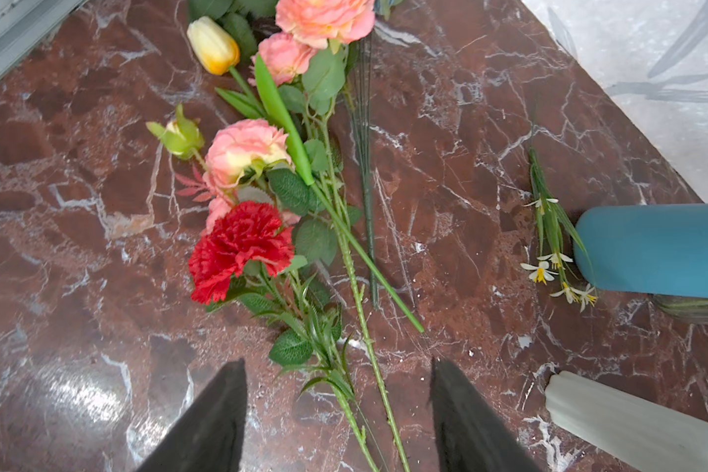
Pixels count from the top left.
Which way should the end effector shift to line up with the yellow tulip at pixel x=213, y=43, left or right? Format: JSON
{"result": "left"}
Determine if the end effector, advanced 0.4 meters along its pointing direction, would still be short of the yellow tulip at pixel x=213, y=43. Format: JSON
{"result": false}
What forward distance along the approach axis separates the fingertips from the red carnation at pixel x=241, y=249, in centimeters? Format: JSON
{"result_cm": 10.5}
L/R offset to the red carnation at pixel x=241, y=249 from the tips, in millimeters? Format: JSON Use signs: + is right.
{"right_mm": -60}
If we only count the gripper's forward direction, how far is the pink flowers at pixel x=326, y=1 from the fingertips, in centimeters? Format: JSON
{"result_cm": 20.2}
